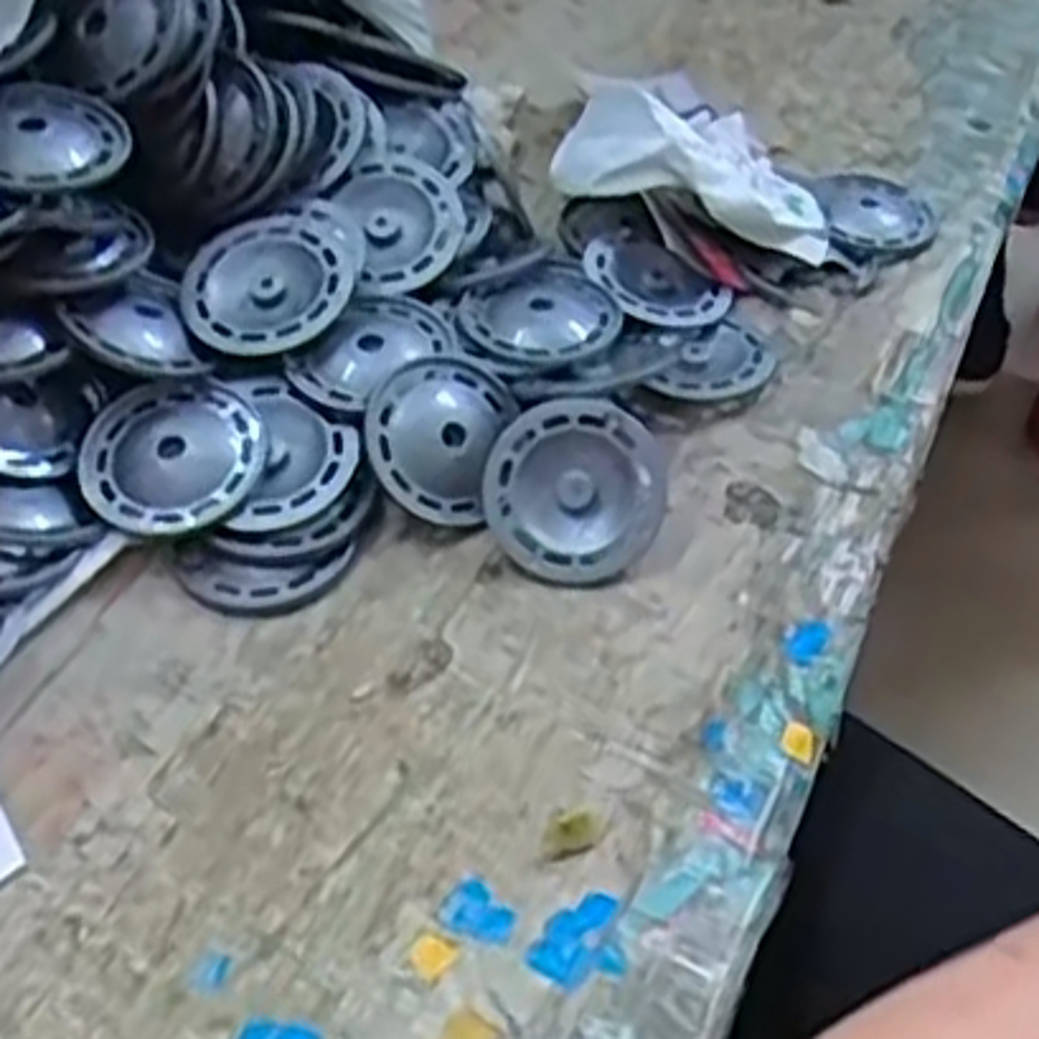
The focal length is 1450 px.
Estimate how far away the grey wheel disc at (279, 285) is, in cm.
49.3
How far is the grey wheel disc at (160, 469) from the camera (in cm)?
46.4
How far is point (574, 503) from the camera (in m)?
0.46
